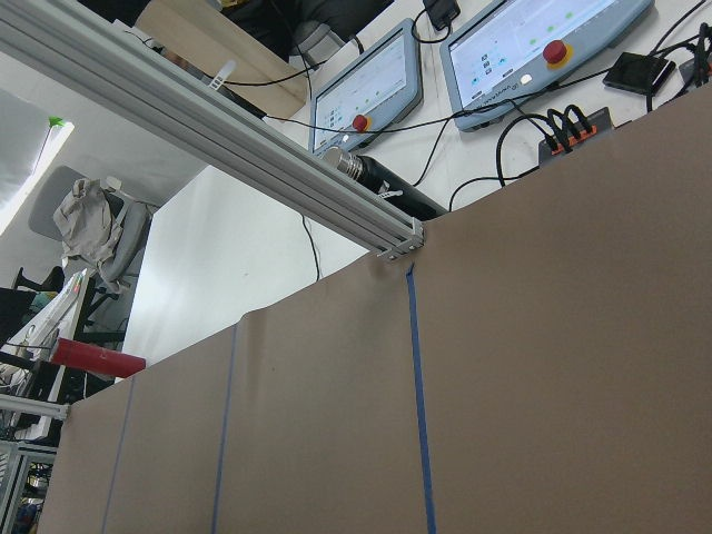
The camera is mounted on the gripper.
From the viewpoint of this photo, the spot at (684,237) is 17.1 inches away.
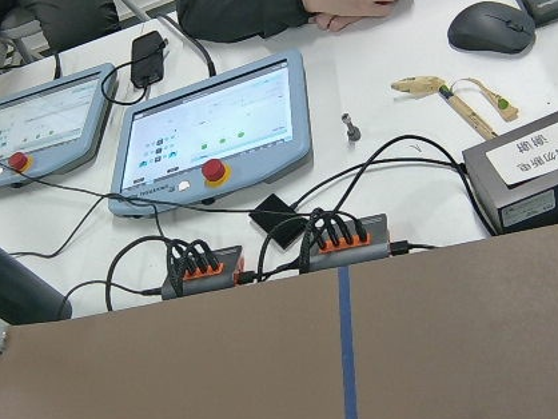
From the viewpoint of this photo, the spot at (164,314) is 23.7 inches away.
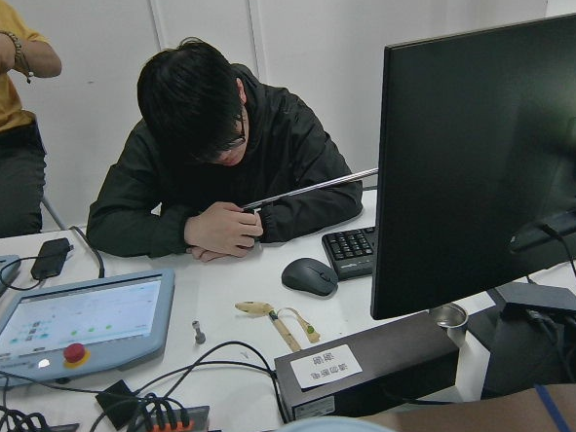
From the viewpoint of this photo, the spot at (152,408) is 21.8 inches away.
